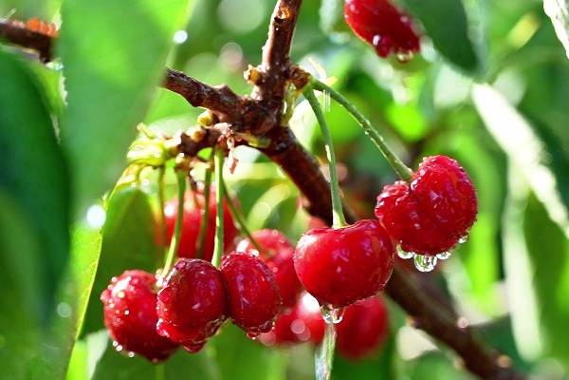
Question: How long is the cherry stem seen at (331, 156) from one end to the other? Report lengths in m. A rough figure will do.
Answer: 0.03 metres

Question: In this image, is the red cherry seen at (344, 262) narrower than 0.043 metres? Return a boolean.
Answer: true

Question: If you measured straight from the cherry stem seen at (331, 156) to the red cherry seen at (344, 262) with a ruler, what would you get? Report lengths in m. A rough figure will do.
Answer: 0.03 metres

